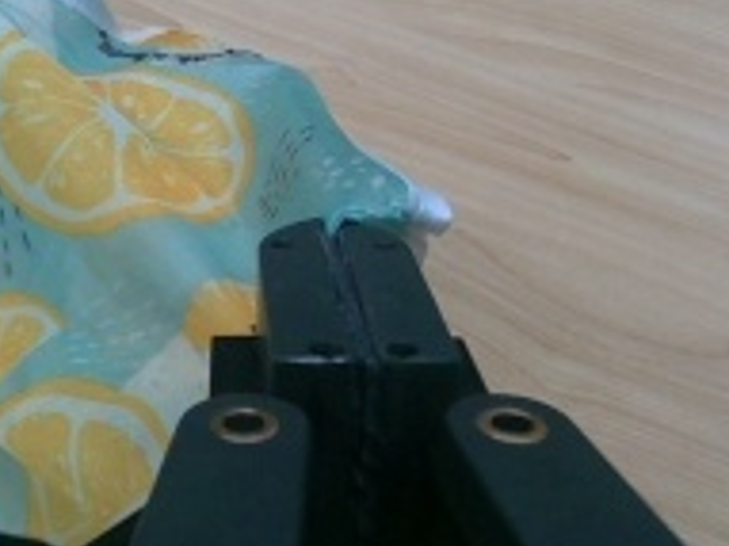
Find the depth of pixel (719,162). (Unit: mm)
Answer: 339 mm.
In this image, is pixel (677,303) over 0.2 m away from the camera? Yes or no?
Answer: Yes.
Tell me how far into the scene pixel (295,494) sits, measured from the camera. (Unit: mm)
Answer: 63 mm.
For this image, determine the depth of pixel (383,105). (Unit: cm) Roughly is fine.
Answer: 34 cm.
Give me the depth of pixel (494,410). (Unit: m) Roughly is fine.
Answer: 0.08 m.
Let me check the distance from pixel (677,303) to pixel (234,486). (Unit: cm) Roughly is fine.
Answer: 26 cm.
